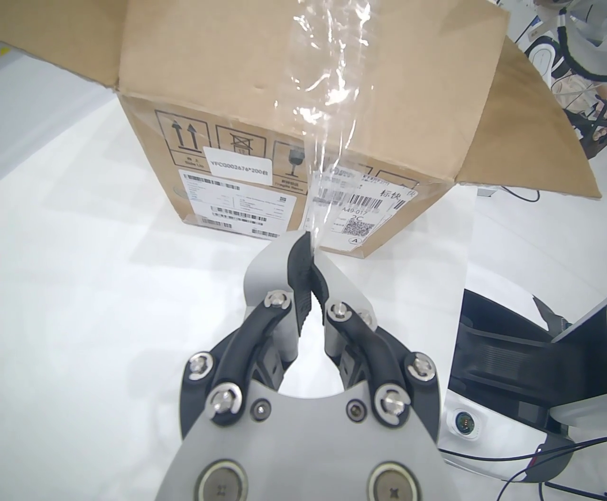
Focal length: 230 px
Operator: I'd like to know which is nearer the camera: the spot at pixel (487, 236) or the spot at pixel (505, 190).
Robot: Weighing the spot at pixel (487, 236) against the spot at pixel (505, 190) for camera distance, the nearer is the spot at pixel (487, 236).
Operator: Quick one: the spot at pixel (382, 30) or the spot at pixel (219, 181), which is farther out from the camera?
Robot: Seen from the camera, of the spot at pixel (219, 181) and the spot at pixel (382, 30) the further one is the spot at pixel (219, 181).
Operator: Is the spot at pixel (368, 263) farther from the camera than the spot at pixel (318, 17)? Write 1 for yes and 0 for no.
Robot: 1
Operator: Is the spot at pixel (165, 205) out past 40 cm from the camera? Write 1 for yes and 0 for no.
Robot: 0
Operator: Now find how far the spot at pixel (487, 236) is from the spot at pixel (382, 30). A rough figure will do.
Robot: A string stretched from the spot at pixel (382, 30) to the spot at pixel (487, 236) would measure 152 cm.
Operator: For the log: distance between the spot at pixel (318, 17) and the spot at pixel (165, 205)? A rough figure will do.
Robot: The vector from the spot at pixel (318, 17) to the spot at pixel (165, 205) has a length of 25 cm.
